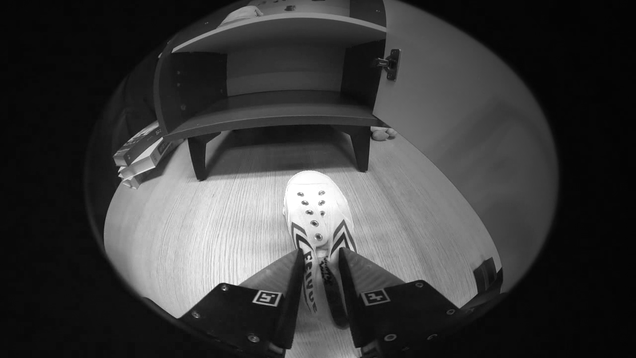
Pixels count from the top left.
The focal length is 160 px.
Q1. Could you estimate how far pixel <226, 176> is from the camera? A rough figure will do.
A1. 24 centimetres

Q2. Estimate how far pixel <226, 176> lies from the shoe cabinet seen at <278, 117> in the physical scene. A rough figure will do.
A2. 15 centimetres

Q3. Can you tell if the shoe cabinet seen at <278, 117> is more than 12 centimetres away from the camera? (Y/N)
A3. Y

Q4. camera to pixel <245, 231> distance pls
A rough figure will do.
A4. 18 centimetres

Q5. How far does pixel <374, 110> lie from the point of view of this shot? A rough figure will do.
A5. 20 centimetres

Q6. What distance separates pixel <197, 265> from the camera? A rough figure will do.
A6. 13 centimetres

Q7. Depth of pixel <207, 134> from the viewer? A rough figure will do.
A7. 20 centimetres

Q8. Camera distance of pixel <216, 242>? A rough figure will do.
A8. 16 centimetres

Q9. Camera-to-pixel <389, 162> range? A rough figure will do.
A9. 31 centimetres

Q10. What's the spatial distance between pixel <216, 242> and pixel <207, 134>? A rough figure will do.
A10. 18 centimetres

